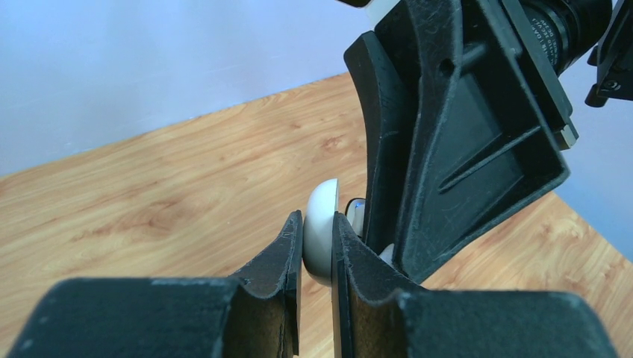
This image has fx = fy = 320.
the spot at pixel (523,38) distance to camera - 127 mm
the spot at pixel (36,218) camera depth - 402 mm
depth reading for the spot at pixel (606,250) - 604 mm
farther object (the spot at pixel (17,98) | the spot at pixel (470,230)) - the spot at pixel (17,98)
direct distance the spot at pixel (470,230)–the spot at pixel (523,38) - 79 mm
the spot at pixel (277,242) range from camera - 106 mm
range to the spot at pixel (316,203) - 144 mm
